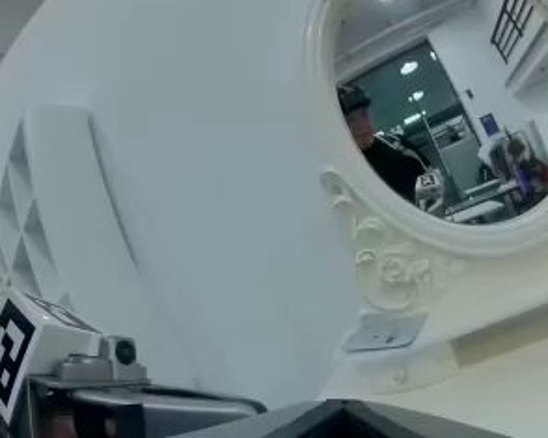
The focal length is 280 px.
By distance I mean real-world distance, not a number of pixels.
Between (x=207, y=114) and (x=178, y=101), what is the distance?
0.13 metres

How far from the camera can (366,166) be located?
50.5 centimetres

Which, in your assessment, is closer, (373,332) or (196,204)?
(373,332)

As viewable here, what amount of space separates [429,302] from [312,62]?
0.53 metres

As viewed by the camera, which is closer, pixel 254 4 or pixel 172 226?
pixel 254 4

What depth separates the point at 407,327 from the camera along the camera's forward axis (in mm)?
422

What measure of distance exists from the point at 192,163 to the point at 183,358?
63.7 centimetres

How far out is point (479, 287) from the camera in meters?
0.41

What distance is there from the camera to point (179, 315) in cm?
88.0

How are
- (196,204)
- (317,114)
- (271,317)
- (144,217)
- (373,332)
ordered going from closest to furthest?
(373,332), (317,114), (271,317), (196,204), (144,217)

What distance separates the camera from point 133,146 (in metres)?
0.90

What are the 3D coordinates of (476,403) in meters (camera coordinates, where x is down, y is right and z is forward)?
(0.251, 0.264, 0.265)

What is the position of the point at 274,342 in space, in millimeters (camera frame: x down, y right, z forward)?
(317, -8, 699)

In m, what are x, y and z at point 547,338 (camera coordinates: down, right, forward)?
(0.183, 0.425, 0.284)

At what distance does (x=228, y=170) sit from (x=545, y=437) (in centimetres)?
76.4

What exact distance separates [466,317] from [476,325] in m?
0.03

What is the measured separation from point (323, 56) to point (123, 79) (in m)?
0.73

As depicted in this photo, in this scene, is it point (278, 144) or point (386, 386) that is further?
point (278, 144)

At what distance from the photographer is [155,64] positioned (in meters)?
0.83

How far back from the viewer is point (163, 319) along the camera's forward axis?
36.61 inches

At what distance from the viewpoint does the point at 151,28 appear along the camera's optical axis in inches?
32.87

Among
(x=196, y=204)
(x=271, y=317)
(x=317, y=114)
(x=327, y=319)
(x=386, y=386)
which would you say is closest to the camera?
(x=386, y=386)

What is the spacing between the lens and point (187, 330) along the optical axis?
0.87m
